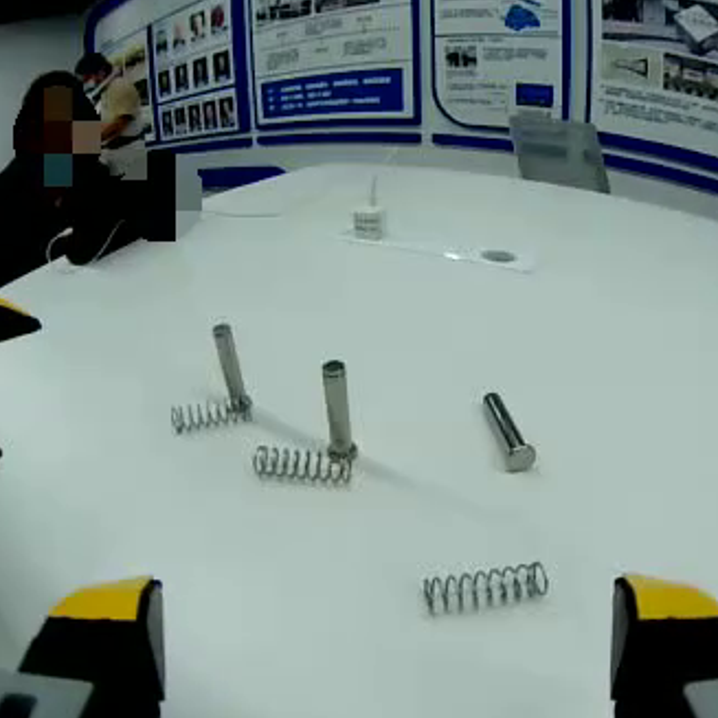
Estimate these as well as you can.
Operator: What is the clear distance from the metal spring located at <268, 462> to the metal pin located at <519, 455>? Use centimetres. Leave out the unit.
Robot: 8
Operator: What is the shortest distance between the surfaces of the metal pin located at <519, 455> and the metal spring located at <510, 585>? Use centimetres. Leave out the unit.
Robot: 6
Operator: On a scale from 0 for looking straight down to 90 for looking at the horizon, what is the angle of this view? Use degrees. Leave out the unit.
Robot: 58
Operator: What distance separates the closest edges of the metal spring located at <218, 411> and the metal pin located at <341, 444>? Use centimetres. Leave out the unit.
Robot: 7
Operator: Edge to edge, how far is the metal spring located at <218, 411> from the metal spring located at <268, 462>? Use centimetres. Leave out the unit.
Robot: 4
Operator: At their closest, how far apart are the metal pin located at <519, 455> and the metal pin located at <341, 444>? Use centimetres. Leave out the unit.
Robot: 8
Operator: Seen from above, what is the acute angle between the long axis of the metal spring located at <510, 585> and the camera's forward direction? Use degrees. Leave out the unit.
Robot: 86
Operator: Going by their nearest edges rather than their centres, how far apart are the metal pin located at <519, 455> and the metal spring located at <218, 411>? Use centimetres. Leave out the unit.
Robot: 15
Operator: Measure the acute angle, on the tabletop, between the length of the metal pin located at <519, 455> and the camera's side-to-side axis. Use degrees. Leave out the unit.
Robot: 80
